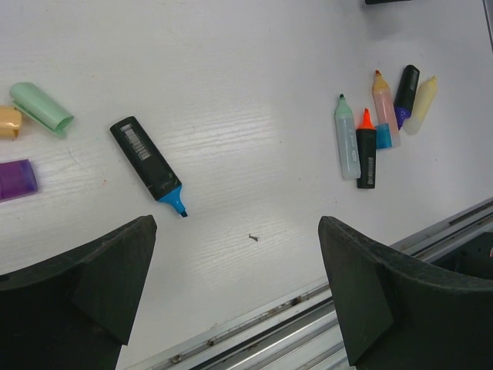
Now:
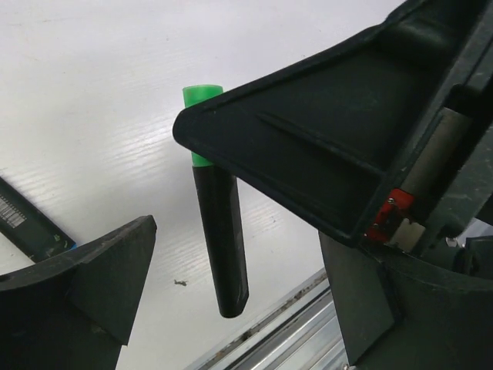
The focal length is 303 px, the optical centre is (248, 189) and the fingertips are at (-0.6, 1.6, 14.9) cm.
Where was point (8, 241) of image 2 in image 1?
[134, 171]
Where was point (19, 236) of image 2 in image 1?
[144, 168]
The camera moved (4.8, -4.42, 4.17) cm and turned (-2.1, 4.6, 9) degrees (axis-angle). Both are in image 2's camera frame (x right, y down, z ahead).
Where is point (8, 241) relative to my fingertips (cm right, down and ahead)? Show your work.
In image 1: (134, 171)
Lens distortion: small
With the camera's turn undone = (134, 171) rotated by (2.1, -4.6, -9) degrees = (103, 180)
Shift in x = 103 - 8 = 95 px
Pixels from centre = 103 - 248 = -145 px
Depth = (focal length · move right - pixels from centre · move ahead) / shift = (303 · 4.8 - (-145) · 4.17) / 95 = (1454.4 - (-604.65)) / 95 = 2059.05 / 95 = 21.7 cm
Right of the camera ≈ -17.5 cm
Down from the camera ≈ 3.8 cm
From the fingertips = (right, down, depth) - fingertips = (-17.5, 3.8, 21.7) - (-0.6, 1.6, 14.9) = (-16.9, 2.2, 6.8) cm
Between the fingers? no
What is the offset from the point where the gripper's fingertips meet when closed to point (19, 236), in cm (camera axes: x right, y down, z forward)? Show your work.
In image 1: (144, 168)
Lens distortion: small
With the camera's turn undone = (144, 168) rotated by (2.1, -4.6, -9) degrees = (113, 175)
Shift in x = 113 - 19 = 94 px
Pixels from centre = 113 - 248 = -135 px
Depth = (focal length · move right - pixels from centre · move ahead) / shift = (303 · 4.8 - (-135) · 4.17) / 94 = (1454.4 - (-562.95)) / 94 = 2017.35 / 94 = 21.5 cm
Right of the camera ≈ -16.5 cm
Down from the camera ≈ 3.4 cm
From the fingertips = (right, down, depth) - fingertips = (-16.5, 3.4, 21.5) - (-0.6, 1.6, 14.9) = (-15.9, 1.8, 6.6) cm
Between the fingers? no
